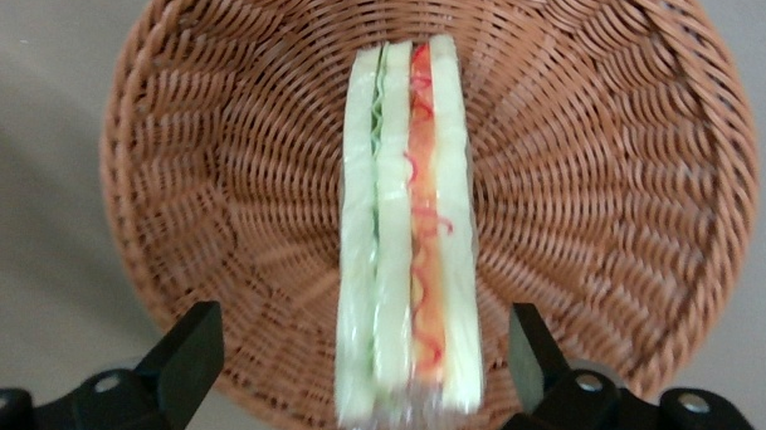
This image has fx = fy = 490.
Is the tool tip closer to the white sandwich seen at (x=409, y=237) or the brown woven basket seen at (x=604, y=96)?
That would be the white sandwich.
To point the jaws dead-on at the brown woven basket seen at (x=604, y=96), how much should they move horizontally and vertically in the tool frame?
It's 4.3 inches to the right and 2.6 inches up.
